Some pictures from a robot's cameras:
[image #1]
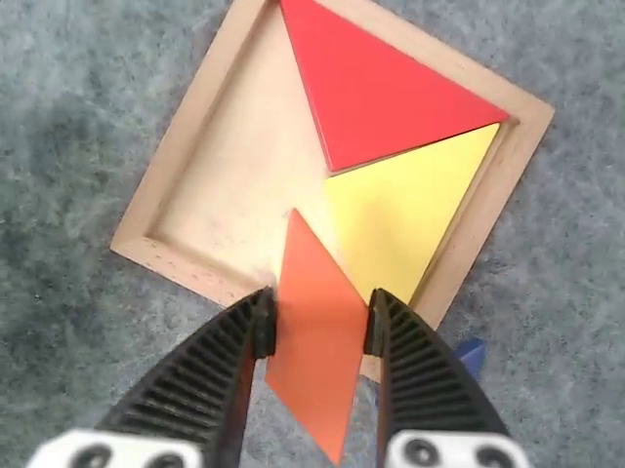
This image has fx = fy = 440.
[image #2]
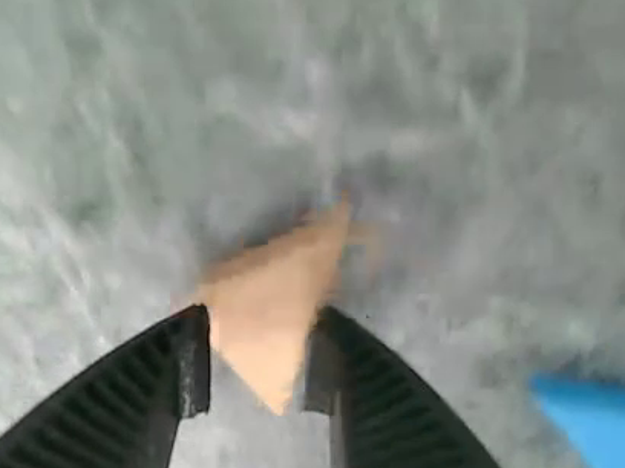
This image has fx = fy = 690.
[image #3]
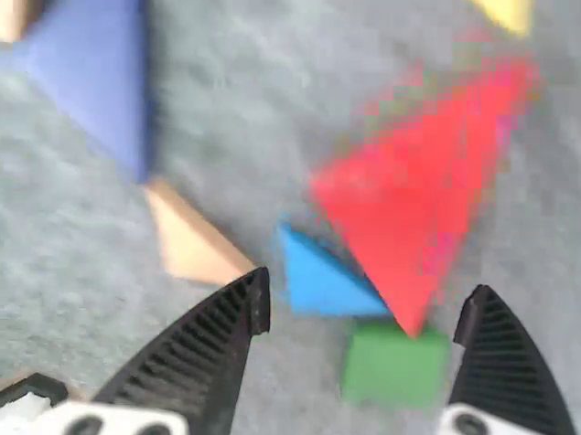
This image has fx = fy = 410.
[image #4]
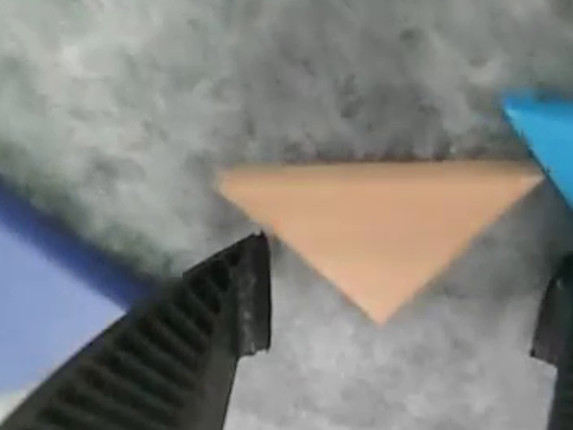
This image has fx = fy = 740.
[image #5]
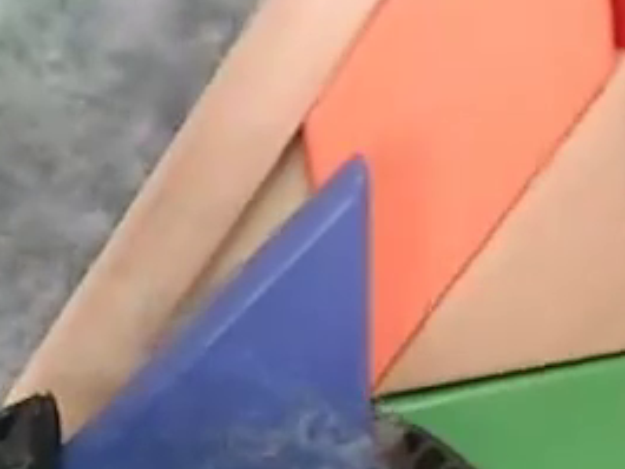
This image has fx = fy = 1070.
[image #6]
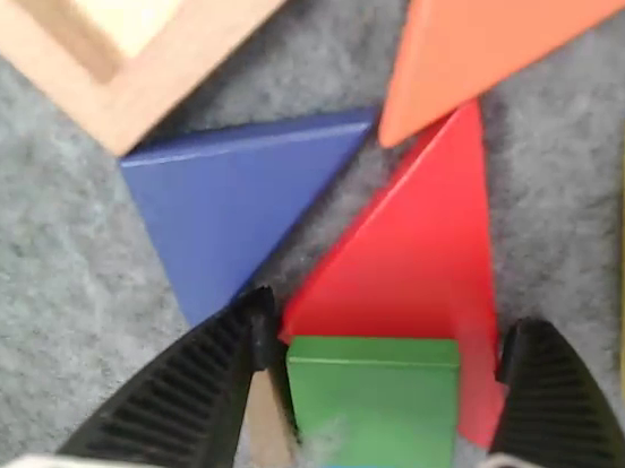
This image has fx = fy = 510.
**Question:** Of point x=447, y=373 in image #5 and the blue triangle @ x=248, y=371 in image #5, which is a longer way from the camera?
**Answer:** Point x=447, y=373 in image #5

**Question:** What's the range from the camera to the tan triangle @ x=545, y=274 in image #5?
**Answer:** 133mm

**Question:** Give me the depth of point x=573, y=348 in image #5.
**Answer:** 135mm

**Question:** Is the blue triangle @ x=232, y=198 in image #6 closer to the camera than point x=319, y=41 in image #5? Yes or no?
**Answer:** Yes

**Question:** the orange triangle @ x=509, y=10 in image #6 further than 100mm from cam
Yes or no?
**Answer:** No

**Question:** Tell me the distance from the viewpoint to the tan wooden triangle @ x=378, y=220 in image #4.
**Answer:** 111mm

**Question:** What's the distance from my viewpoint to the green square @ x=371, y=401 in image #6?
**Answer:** 118mm

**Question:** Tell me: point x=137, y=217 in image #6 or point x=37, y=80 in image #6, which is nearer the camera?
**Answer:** Point x=37, y=80 in image #6

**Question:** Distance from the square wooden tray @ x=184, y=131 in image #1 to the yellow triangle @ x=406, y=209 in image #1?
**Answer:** 88mm

